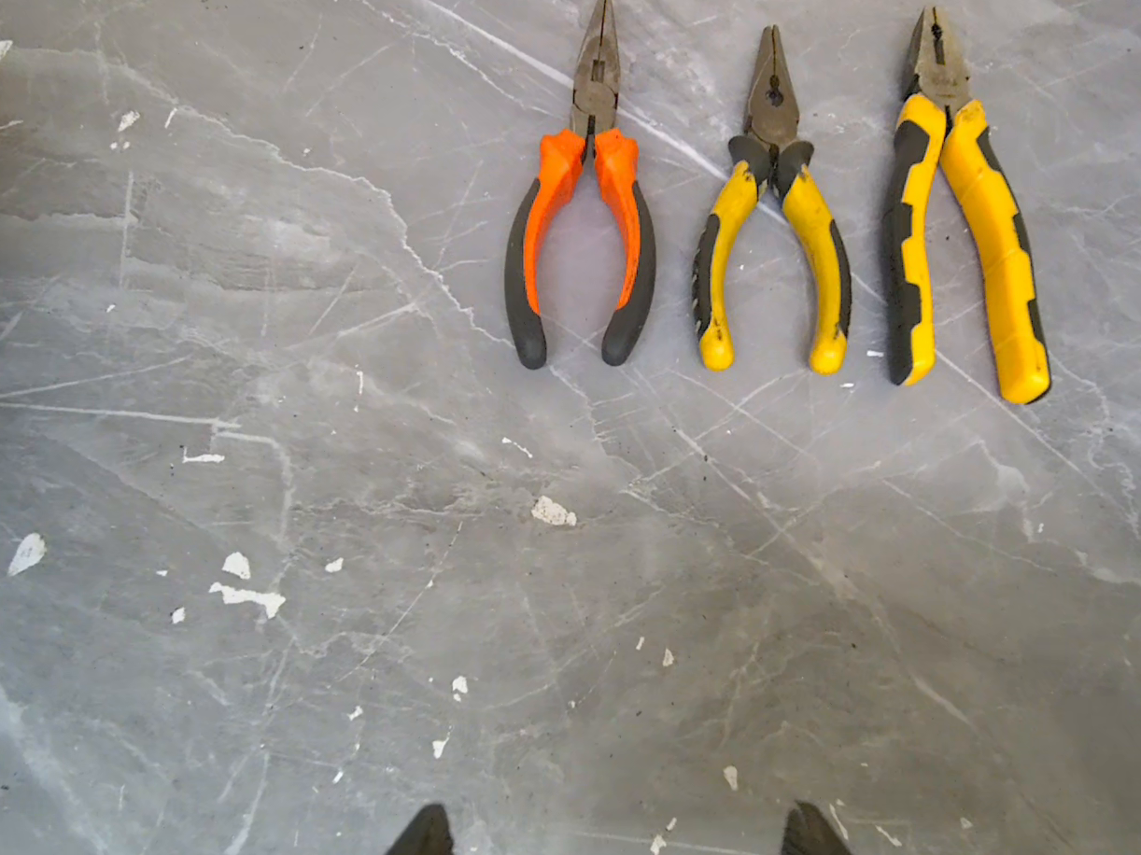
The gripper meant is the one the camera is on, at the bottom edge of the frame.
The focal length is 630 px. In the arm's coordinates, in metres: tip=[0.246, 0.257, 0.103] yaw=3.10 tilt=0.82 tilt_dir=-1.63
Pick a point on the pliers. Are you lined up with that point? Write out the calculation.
Pliers: pixel (590, 133)
Where the gripper would land if lowered vertically: (604, 787)
Error right in the image ≈ -0.008 m
Error up in the image ≈ 0.226 m
Image right, in the arm's axes = (cos(yaw), sin(yaw)) = (cos(3.10), sin(3.10)) = (-0.999, 0.042)
Image up, in the arm's axes = (-sin(yaw), cos(yaw)) = (-0.042, -0.999)
Move = error right × image right + error up × image up = -0.008 × (-0.999, 0.042) + 0.226 × (-0.042, -0.999) = (-0.001, -0.226) m
New position = tip + move = (0.246, 0.257) + (-0.001, -0.226) = (0.245, 0.031) m
Distance to move = √((-0.001)² + (-0.226)²) = 0.226 m
Lined up (within 0.02 m)? 0.226 ≥ 0.02, so no
